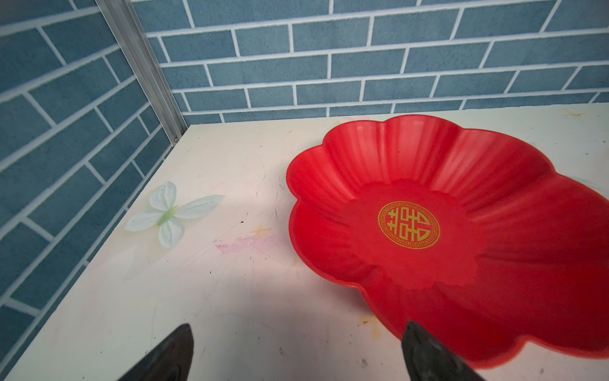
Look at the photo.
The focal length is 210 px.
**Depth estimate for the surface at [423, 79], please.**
376 millimetres

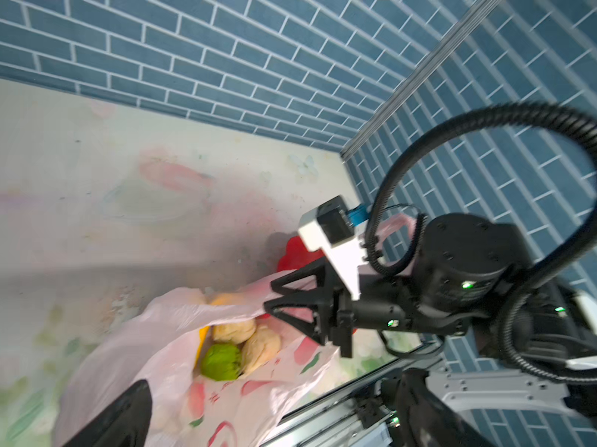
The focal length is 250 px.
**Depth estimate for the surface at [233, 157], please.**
715 millimetres

